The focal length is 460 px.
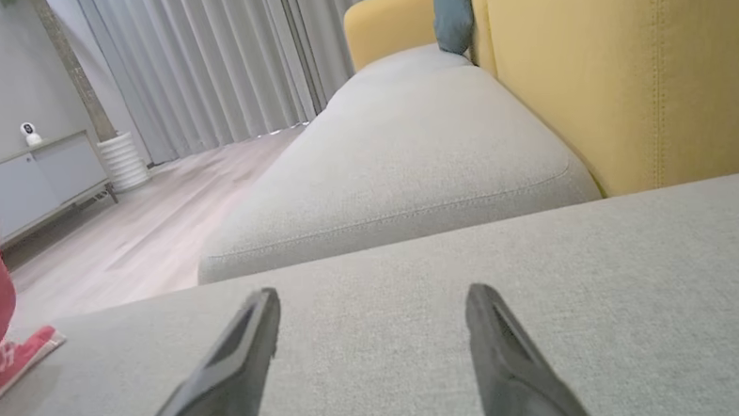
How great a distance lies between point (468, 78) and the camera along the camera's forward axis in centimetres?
124.6

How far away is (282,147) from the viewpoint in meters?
3.171

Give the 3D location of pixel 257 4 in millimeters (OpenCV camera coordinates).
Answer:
(-829, -1488, 3586)

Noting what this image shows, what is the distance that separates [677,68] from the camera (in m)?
0.444

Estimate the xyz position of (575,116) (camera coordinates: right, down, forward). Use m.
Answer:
(0.280, -0.123, 0.648)

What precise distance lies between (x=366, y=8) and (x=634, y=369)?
9.293ft

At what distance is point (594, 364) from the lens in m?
0.202

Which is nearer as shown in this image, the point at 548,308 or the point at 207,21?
the point at 548,308

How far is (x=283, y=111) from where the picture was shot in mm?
3840

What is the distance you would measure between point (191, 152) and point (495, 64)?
324.3 centimetres

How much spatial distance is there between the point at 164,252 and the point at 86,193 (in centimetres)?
136.8

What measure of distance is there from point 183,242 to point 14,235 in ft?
3.572

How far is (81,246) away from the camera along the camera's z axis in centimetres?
229.8

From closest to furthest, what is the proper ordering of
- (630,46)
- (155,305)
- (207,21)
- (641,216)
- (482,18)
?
(641,216) → (155,305) → (630,46) → (482,18) → (207,21)

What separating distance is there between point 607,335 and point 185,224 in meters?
2.077

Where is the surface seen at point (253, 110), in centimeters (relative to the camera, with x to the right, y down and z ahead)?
(-94.2, -78.0, 386.2)

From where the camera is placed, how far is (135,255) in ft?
6.171

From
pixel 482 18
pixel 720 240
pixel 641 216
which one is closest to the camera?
pixel 720 240

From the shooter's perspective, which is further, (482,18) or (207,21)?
(207,21)

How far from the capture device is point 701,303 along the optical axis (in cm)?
22.2

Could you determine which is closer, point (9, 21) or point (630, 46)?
point (630, 46)

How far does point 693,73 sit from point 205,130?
3.939m

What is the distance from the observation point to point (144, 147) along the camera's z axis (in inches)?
159.97
